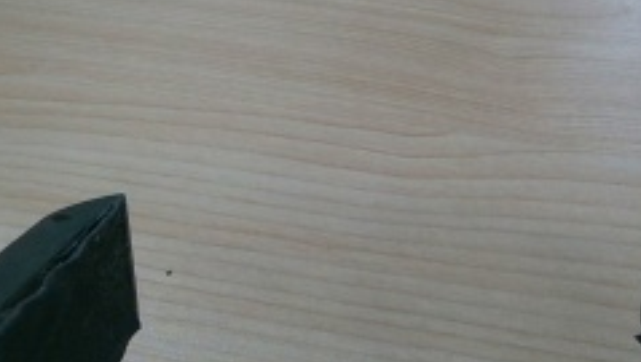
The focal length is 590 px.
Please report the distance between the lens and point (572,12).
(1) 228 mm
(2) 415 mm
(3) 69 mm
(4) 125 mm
(1)
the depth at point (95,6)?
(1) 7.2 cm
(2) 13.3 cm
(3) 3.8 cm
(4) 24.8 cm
(4)
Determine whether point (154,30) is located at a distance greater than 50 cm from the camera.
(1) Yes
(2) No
(2)
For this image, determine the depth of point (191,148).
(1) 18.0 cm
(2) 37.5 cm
(1)
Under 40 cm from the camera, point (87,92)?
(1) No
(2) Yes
(2)
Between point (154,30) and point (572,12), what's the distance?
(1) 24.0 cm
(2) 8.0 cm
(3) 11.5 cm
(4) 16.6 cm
(4)
